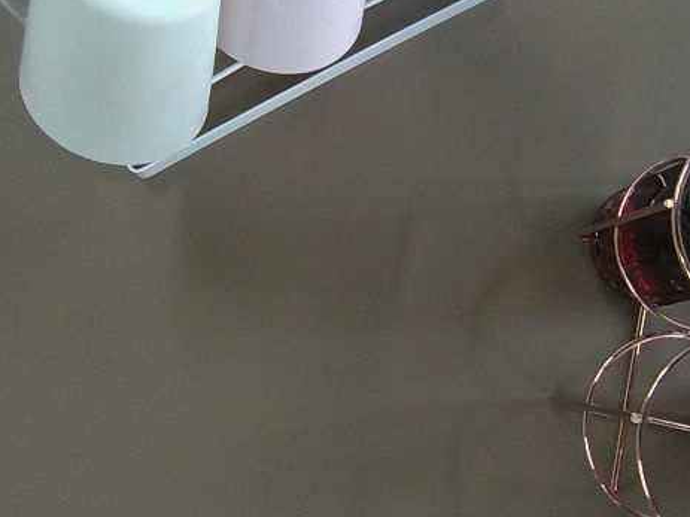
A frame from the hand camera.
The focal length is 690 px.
depth reading for pixel (504, 99) = 38 cm
measured depth of pixel (376, 364) = 37 cm
pixel (137, 403) depth = 36 cm
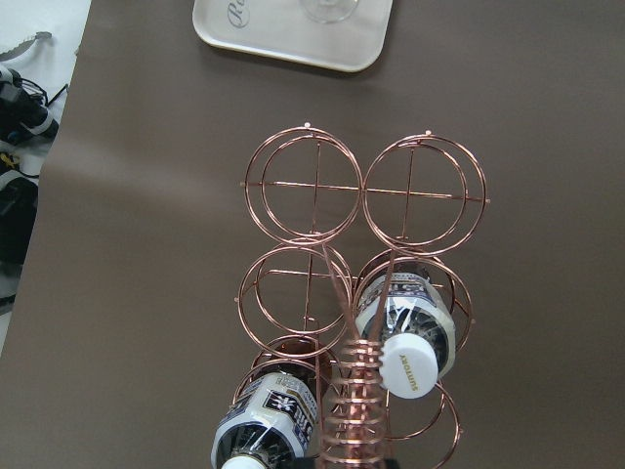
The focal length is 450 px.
depth reading for pixel (33, 407) = 57 cm
measured depth of pixel (240, 215) = 54 cm
pixel (328, 161) depth = 53 cm
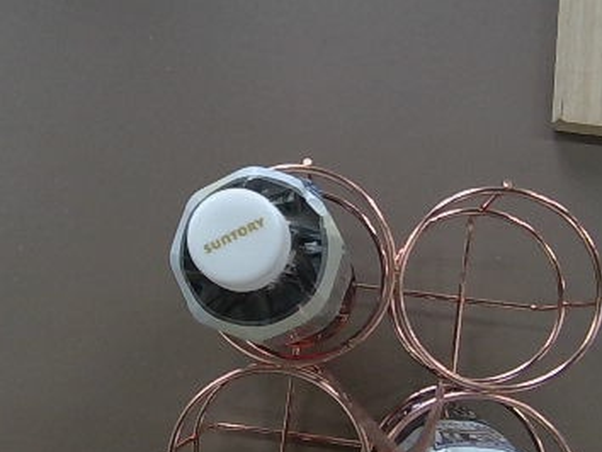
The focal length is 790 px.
depth reading for pixel (371, 114) = 49 cm
measured depth of pixel (371, 148) = 49 cm
pixel (48, 264) depth = 47 cm
